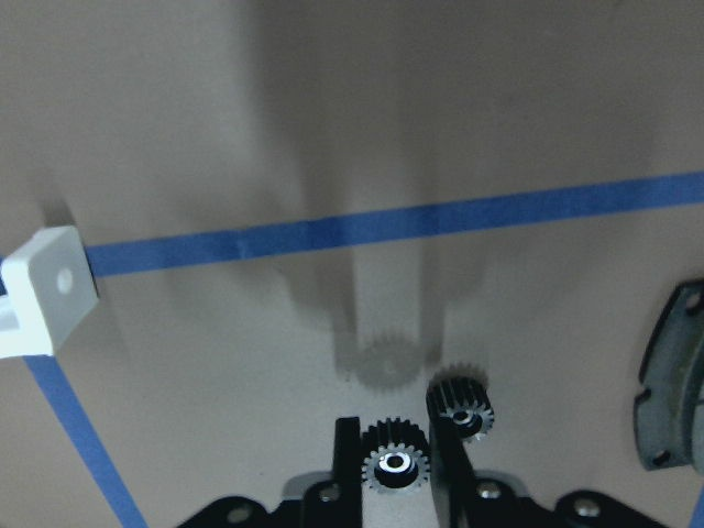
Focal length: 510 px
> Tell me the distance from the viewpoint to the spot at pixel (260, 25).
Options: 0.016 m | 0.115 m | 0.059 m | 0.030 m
0.115 m
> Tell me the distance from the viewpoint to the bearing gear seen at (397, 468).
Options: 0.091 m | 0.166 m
0.166 m
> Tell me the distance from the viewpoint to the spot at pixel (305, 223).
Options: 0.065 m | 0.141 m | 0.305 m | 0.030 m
0.141 m
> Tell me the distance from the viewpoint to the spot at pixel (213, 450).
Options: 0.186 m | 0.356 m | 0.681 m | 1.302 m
0.186 m
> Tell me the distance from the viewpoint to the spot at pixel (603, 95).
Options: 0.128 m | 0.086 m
0.128 m
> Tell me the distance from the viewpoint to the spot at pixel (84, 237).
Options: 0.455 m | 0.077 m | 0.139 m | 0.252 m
0.139 m
